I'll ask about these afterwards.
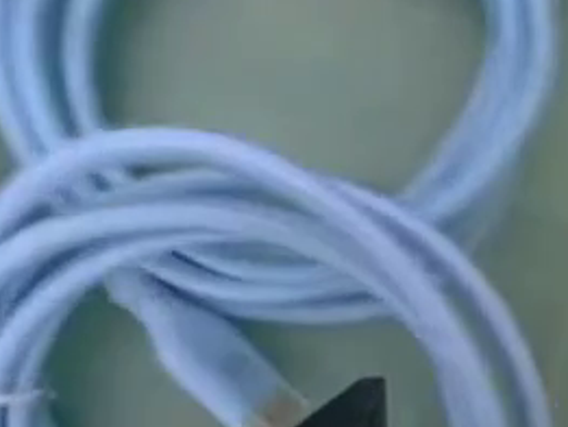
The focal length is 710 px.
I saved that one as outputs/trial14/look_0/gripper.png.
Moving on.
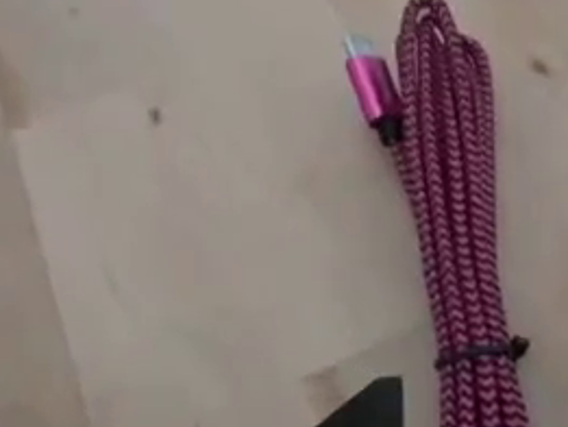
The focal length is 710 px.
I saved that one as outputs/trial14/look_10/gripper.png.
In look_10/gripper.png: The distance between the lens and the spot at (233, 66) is 19.7cm.
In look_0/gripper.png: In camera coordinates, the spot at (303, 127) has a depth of 18.8cm.
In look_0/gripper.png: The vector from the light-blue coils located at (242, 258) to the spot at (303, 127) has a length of 3.8cm.
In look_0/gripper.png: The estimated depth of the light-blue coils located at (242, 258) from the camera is 17.7cm.
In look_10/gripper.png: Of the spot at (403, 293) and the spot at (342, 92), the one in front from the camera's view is the spot at (403, 293).
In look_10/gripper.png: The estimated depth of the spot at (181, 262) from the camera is 17.4cm.
